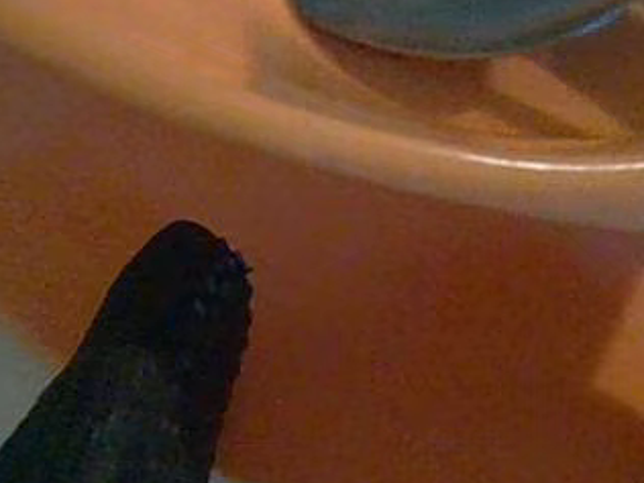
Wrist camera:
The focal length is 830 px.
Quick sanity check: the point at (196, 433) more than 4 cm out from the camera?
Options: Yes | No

Yes

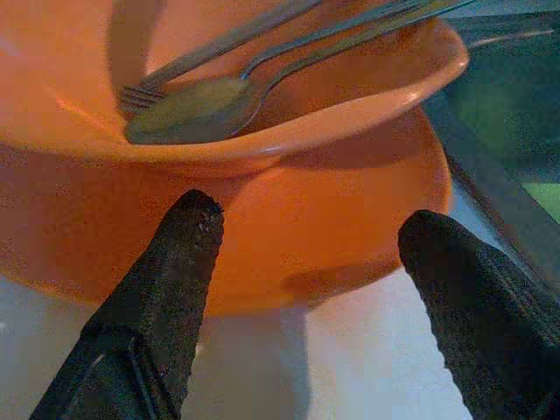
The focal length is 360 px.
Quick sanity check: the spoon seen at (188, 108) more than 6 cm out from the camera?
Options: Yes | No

Yes

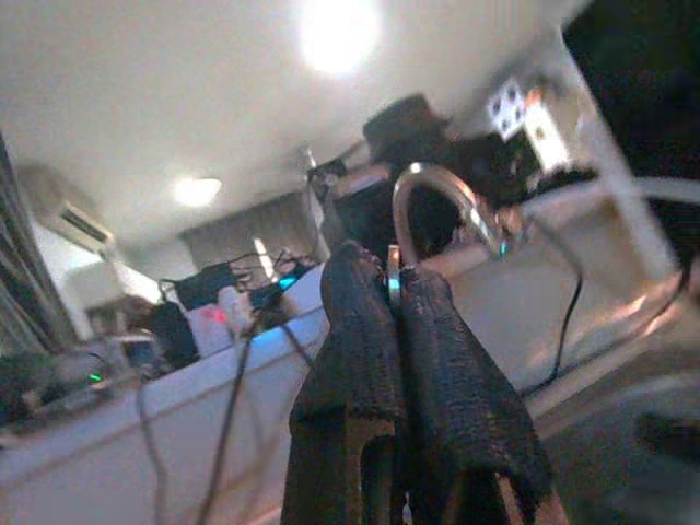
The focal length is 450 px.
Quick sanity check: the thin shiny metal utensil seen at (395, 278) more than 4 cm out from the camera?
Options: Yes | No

Yes

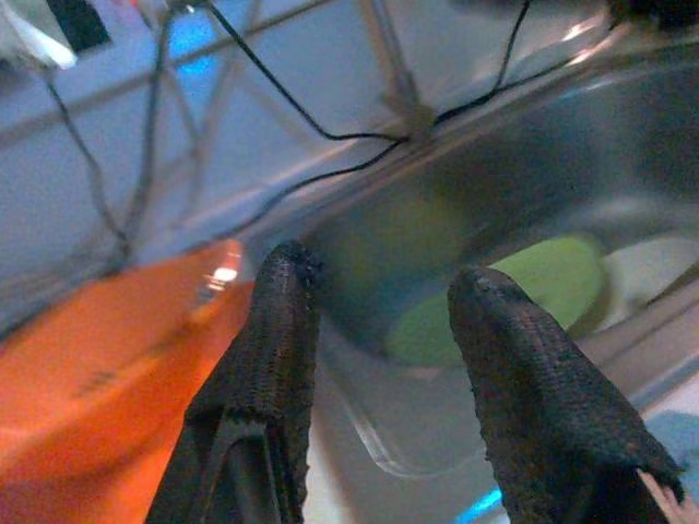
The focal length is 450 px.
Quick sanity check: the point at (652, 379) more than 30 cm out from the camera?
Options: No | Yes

No

